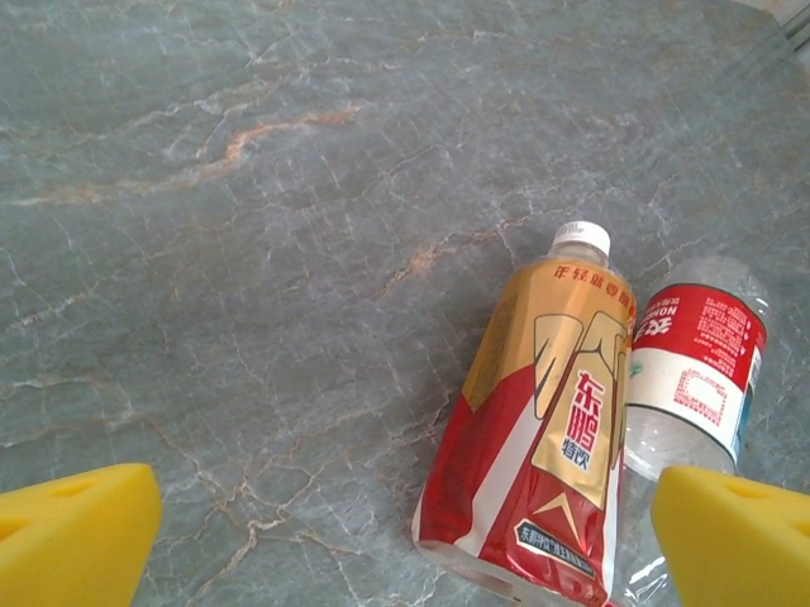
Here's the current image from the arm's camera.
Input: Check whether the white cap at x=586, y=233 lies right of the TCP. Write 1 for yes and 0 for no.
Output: 1
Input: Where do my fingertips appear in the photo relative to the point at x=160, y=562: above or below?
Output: The fingertips appear above the point at x=160, y=562 in the photo.
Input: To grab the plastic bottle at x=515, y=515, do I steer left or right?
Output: The answer is right.
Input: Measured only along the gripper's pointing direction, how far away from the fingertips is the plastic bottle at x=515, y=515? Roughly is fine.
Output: Approx. 5 centimetres.
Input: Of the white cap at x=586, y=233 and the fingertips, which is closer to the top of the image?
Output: The white cap at x=586, y=233 is closer to the top edge than the fingertips.
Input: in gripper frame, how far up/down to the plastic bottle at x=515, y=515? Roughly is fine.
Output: You'd move 7 centimetres down.
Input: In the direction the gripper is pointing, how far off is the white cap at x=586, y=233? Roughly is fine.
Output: Approximately 18 centimetres.
